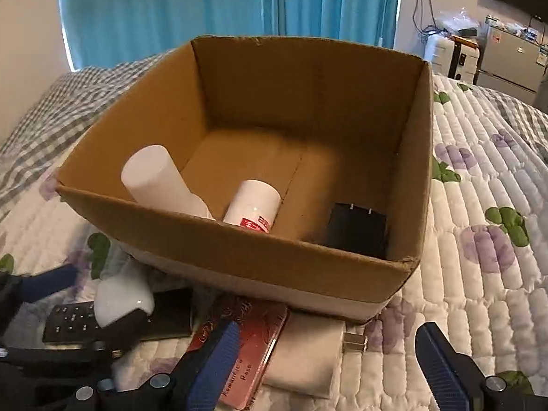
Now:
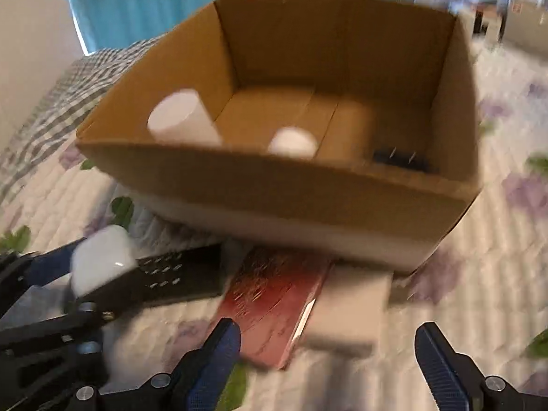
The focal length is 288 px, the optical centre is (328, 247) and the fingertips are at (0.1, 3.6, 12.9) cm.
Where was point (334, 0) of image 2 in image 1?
[307, 44]
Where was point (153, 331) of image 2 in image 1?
[128, 366]
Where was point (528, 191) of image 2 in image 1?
[486, 241]
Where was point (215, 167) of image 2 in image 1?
[181, 232]
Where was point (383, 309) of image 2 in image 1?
[338, 355]
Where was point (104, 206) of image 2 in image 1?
[82, 241]
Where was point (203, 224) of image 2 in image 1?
[173, 270]
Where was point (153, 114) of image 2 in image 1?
[127, 166]
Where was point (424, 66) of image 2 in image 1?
[391, 111]
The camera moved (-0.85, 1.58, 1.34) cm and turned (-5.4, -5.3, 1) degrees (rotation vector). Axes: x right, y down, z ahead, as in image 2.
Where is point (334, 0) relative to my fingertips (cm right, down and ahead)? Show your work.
Same point in image 1: (307, 44)
Lens distortion: too large to triangulate
Depth by eye ≈ 17.1 cm
Right of the camera ≈ 0.5 cm
Down from the camera ≈ -20.4 cm
Offset = (right, down, depth) - fingertips = (0.5, -20.4, 17.1) - (0.1, 3.6, 12.9) = (0.4, -24.0, 4.2) cm
Between the fingers? no
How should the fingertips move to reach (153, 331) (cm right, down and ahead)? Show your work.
Same point in image 1: (128, 366)
Lens distortion: too large to triangulate
Depth by eye ≈ 16.4 cm
Right of the camera ≈ -11.9 cm
Down from the camera ≈ 5.7 cm
Offset = (right, down, depth) - fingertips = (-11.9, 5.7, 16.4) - (0.1, 3.6, 12.9) = (-12.0, 2.1, 3.5) cm
Between the fingers? no
